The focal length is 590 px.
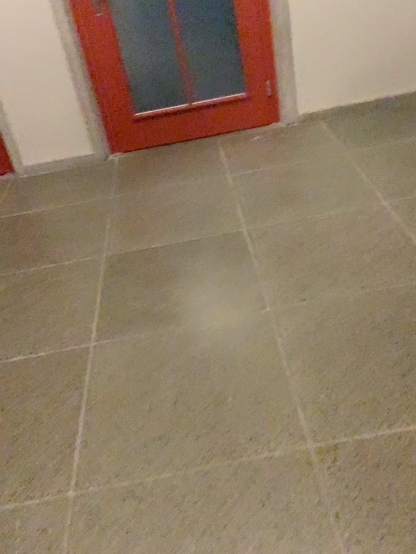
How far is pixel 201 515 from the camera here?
5.13 feet

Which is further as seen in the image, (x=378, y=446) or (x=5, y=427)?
(x=5, y=427)

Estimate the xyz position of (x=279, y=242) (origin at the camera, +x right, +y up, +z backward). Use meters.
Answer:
(0.32, 0.16, -2.66)

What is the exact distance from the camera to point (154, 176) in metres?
3.57

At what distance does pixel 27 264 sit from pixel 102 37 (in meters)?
1.58

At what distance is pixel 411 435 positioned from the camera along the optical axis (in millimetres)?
1650

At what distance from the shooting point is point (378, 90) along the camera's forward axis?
3.86 meters

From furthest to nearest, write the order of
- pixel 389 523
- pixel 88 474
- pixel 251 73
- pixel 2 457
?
pixel 251 73 > pixel 2 457 > pixel 88 474 > pixel 389 523

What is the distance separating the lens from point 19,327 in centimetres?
245

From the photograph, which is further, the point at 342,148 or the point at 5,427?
the point at 342,148

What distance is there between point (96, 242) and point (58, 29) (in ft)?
4.73

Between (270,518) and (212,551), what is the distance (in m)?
0.17

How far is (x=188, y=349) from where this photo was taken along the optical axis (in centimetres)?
213

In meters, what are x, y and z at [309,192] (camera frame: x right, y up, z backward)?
(0.53, 0.44, -3.03)

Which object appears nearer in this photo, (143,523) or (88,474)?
(143,523)

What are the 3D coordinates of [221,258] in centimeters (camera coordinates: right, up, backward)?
(6, 8, -262)

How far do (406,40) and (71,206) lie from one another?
7.69 feet

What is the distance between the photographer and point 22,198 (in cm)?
364

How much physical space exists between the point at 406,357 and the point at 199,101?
2509 mm

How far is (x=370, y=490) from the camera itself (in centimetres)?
153

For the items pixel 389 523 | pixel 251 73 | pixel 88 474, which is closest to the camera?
pixel 389 523

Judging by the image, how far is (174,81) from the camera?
12.4 feet

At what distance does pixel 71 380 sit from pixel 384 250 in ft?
4.48
